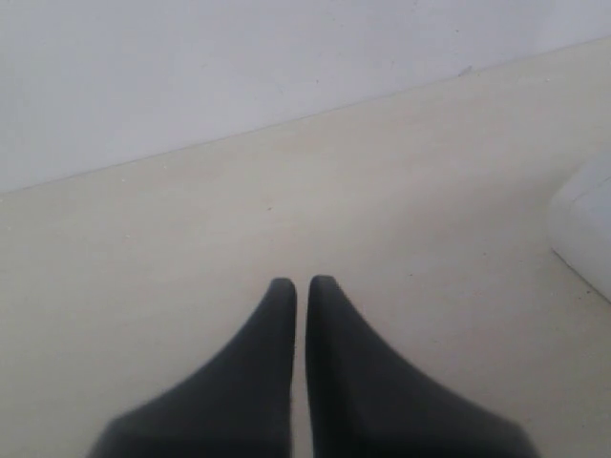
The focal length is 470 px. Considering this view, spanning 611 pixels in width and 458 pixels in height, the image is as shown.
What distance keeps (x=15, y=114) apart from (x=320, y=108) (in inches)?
16.14

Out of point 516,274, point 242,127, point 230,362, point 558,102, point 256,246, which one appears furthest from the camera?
point 242,127

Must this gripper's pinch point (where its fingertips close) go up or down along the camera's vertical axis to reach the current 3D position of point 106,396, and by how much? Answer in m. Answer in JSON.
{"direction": "down", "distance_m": 0.106}

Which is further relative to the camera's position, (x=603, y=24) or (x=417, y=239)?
(x=603, y=24)

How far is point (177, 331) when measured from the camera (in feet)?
1.269

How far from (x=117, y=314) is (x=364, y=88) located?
47.1 cm

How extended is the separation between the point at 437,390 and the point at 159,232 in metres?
0.483

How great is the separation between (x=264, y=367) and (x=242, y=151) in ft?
1.954

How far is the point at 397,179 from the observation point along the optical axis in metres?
0.512

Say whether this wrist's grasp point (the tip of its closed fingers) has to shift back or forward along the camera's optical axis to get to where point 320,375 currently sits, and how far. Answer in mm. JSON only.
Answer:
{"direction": "back", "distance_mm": 29}

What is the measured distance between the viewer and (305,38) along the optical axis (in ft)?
2.112

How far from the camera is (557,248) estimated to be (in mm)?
364

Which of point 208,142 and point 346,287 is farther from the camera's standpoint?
point 208,142

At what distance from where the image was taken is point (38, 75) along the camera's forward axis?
0.595 meters

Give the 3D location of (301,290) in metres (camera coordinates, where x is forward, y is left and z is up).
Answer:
(0.111, 0.001, -0.020)

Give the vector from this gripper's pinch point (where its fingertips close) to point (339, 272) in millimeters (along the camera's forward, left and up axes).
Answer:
(286, -29, -24)

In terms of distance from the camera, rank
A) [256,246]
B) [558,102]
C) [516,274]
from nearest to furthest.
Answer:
[516,274] → [256,246] → [558,102]

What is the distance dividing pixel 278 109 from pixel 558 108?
0.368m

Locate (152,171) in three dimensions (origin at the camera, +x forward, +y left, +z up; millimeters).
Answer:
(655, 210, 51)

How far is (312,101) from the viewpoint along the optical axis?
2.290 feet

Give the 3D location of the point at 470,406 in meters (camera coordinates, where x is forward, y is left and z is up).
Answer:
(0.061, -0.022, -0.026)

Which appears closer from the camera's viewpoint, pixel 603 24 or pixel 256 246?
pixel 256 246

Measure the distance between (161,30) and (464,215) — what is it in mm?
431

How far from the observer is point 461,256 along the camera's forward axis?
39.3 centimetres

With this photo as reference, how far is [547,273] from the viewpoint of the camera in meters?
0.359

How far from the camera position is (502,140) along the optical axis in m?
0.541

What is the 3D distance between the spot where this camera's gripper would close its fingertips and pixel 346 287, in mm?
274
